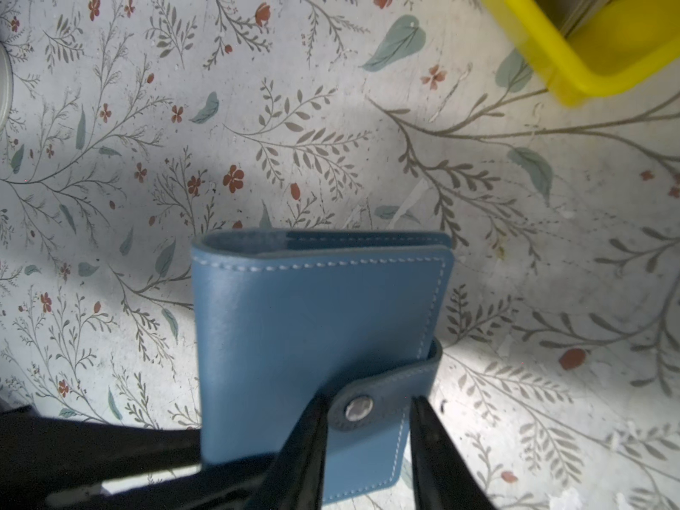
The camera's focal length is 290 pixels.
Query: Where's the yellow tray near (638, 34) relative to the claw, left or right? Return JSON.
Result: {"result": "right"}
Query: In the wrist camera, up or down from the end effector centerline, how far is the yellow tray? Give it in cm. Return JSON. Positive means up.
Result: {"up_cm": 10.8}
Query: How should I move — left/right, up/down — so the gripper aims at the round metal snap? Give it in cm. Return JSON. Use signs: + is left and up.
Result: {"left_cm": 0.4, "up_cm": 0.6}
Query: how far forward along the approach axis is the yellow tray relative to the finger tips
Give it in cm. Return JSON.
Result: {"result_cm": 6.9}
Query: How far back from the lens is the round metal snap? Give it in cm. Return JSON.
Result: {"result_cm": 9.1}
